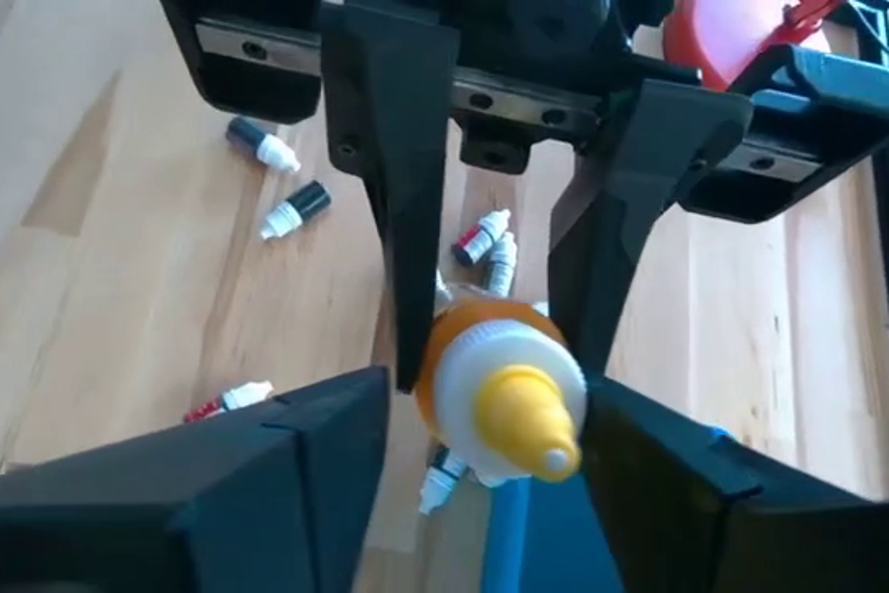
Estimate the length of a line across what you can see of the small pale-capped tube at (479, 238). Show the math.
Real span: about 4.9 cm
Edge pixels: (458, 260), (508, 210)
Span in pixels = sqrt((508 - 458)^2 + (260 - 210)^2) = 71 px
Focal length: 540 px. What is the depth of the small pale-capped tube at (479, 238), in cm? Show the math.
Distance = focal length * real span / span in pixels = 540 * 4.9 / 71 = 37.3 cm
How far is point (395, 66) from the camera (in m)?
0.111
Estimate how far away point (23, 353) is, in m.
0.287
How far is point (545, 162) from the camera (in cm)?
39.2
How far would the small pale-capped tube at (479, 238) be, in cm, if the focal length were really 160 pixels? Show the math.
Distance = focal length * real span / span in pixels = 160 * 4.9 / 71 = 11.0 cm
